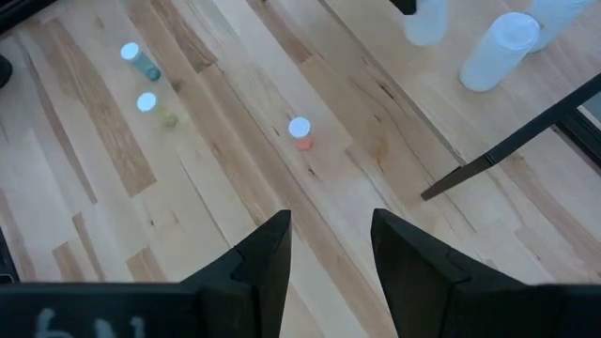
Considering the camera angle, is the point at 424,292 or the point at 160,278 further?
the point at 160,278

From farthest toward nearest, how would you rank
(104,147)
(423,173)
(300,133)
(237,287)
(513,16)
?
(104,147)
(423,173)
(300,133)
(513,16)
(237,287)

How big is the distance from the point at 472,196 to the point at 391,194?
103mm

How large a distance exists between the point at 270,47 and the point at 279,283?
1.481 feet

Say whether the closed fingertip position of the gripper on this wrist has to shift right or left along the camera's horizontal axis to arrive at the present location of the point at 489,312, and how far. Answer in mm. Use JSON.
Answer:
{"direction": "right", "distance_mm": 19}

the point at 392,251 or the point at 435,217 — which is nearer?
the point at 392,251

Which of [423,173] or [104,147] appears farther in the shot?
[104,147]

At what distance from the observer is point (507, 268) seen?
36.6cm

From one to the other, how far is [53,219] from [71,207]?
0.097 ft

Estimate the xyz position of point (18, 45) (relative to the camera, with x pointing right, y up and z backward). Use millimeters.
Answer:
(-495, 217, -527)

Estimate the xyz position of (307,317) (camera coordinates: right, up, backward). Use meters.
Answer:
(0.005, -0.182, -0.376)

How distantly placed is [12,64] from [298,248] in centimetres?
57.9

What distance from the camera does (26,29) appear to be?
534 millimetres

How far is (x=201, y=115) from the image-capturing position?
0.457m

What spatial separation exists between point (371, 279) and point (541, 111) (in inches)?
9.89

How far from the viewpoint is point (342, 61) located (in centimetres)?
45.5

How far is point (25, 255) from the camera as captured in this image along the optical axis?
16.98 inches

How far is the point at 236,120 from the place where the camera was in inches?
17.69

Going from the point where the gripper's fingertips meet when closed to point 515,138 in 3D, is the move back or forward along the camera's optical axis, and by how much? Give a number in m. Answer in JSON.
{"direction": "forward", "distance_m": 0.115}

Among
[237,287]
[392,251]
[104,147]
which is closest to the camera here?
[237,287]

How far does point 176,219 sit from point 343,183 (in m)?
0.236

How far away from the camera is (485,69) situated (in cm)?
24.2

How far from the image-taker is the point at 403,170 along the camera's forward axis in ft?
1.335

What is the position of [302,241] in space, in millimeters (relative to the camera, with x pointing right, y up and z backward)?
(0, -93, -398)

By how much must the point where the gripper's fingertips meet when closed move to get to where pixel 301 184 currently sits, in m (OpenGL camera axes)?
(-0.012, 0.000, -0.307)

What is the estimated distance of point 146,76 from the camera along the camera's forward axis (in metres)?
0.469

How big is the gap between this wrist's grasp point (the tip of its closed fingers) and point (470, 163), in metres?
0.182
